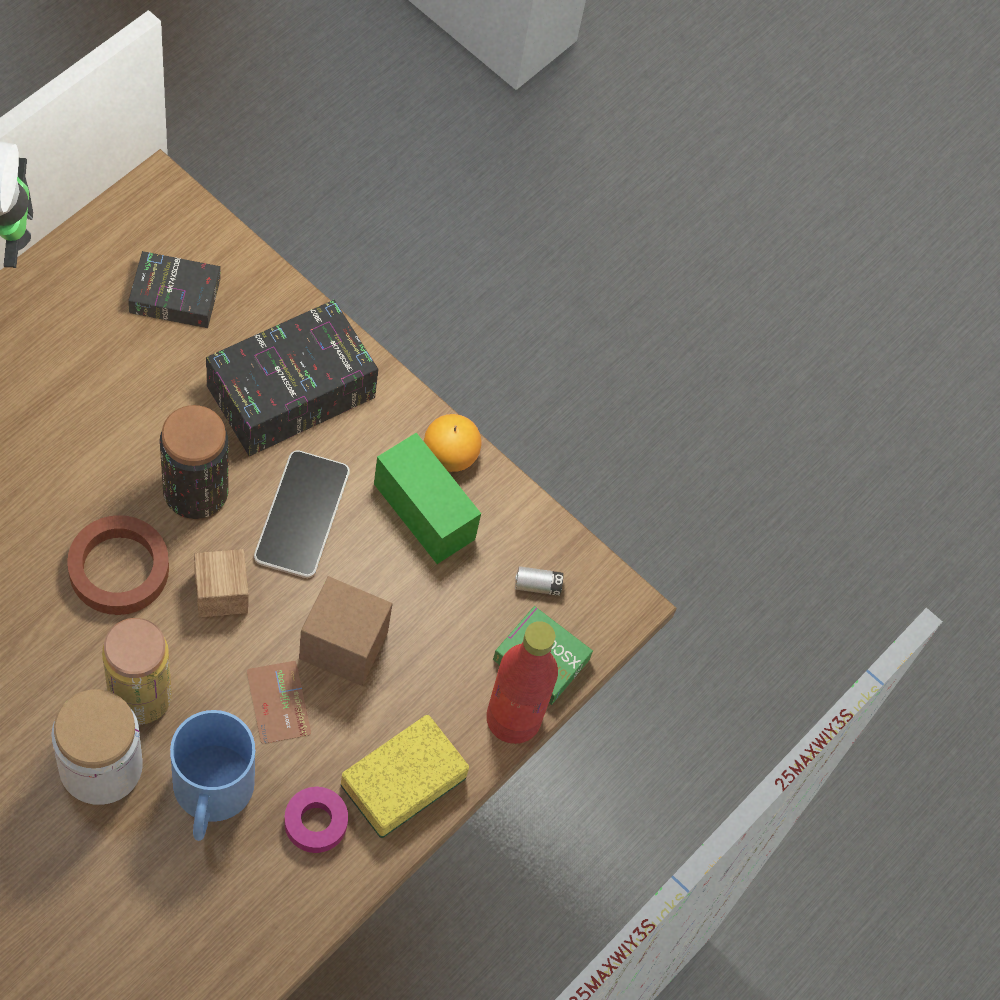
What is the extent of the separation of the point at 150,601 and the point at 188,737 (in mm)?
185

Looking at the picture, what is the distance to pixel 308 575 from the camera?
95.48 inches

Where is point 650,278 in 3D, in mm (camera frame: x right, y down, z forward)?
(244, -359, 3601)

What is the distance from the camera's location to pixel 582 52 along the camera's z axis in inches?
149.04

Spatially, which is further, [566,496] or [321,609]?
[566,496]

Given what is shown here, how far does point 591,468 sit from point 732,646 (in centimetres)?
35.6

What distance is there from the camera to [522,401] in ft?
11.405

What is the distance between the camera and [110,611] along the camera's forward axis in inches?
93.75

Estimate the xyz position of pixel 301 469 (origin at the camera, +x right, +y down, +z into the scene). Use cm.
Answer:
(-22.2, -3.4, 247.9)

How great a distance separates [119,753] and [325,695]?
10.41 inches

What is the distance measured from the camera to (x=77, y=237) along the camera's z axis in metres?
2.589

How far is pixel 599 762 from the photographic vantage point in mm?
3228

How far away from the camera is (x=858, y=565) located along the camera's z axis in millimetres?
3413

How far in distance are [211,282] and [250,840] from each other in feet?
2.155

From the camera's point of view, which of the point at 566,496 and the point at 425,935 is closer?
the point at 425,935

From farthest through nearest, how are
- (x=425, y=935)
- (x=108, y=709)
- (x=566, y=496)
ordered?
(x=566, y=496) → (x=425, y=935) → (x=108, y=709)

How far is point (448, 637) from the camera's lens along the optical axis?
7.935ft
